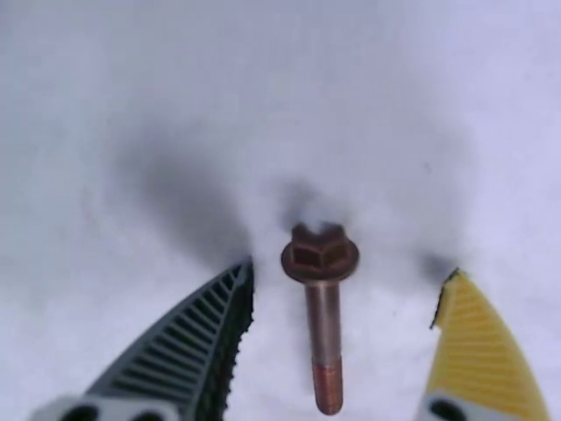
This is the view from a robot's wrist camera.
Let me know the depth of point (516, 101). Approx. 9.0 centimeters.
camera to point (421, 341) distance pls Approx. 12.4 centimeters.
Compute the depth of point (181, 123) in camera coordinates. Approx. 9.3 centimeters.
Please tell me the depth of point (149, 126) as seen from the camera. Approx. 9.3 centimeters.
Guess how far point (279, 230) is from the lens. Approx. 10.7 centimeters.
